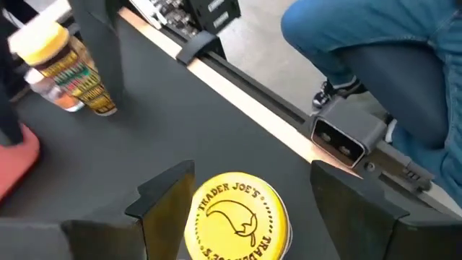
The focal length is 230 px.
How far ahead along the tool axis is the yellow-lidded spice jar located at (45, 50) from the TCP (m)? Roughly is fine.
0.14 metres.

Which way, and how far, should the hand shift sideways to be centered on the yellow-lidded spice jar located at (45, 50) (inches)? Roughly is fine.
7 inches to the left.

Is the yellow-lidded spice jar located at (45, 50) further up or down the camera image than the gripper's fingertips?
Up.

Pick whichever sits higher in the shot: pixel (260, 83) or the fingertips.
Pixel (260, 83).

